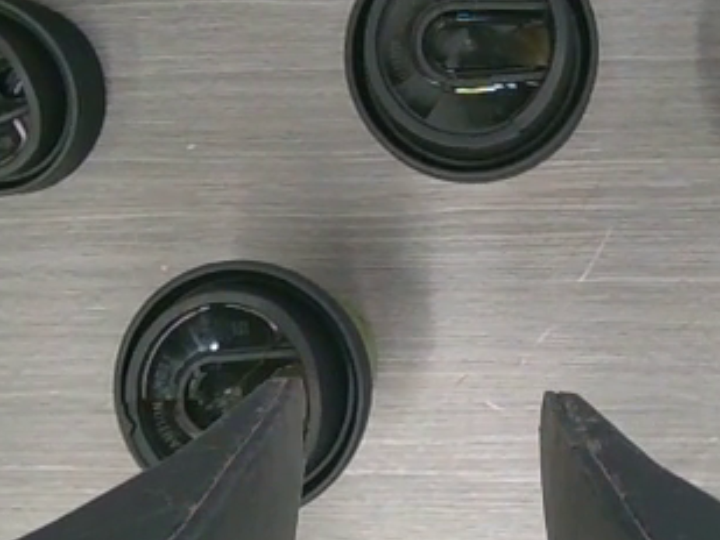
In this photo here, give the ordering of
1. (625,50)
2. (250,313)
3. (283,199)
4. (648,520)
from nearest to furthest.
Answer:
(648,520)
(250,313)
(625,50)
(283,199)

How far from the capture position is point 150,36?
435 millimetres

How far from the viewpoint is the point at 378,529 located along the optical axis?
0.418 m

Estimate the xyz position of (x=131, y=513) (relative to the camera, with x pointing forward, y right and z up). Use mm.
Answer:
(91, -22, -24)

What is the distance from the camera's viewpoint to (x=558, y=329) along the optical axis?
40.4 cm

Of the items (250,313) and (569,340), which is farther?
(569,340)

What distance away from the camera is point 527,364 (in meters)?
0.406

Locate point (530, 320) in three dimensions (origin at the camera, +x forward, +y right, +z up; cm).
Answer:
(40.6, 7.7, -2.3)

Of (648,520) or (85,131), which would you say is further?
(85,131)

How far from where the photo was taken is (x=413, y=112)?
0.310 metres

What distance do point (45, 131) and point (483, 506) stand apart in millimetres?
253

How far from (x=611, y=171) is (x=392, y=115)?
13.3cm

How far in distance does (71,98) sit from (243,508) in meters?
0.343

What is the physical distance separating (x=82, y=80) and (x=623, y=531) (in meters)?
0.381

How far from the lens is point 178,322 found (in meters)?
0.308

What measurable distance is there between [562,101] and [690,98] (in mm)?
112

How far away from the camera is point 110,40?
43.8cm

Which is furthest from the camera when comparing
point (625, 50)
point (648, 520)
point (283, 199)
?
point (283, 199)

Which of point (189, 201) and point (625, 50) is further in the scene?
point (189, 201)

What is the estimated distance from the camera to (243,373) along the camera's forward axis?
0.303m

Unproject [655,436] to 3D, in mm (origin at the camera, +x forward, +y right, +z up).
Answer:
(396, 132, -74)

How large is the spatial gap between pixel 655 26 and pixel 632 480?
1.117ft

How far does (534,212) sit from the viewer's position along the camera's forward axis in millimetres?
405
